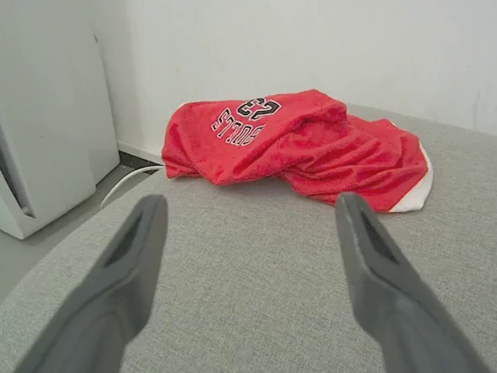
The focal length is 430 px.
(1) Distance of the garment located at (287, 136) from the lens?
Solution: It's roughly 38.7cm from the lens.
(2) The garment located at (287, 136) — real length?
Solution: Looks like 25.5cm.
